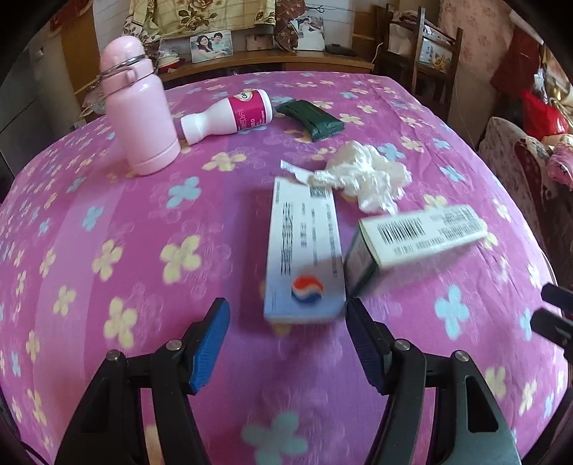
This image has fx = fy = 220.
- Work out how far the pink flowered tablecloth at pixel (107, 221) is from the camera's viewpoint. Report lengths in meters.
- 0.175 meters
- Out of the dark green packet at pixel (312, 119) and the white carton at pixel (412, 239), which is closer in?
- The white carton
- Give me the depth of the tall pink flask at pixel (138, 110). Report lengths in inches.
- 5.8 inches
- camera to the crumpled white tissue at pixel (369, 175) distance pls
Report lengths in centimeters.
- 16.4 centimeters
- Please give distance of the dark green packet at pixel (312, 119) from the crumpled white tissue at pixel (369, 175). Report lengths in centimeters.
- 13.0 centimeters
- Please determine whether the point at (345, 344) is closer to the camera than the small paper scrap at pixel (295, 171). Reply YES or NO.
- YES
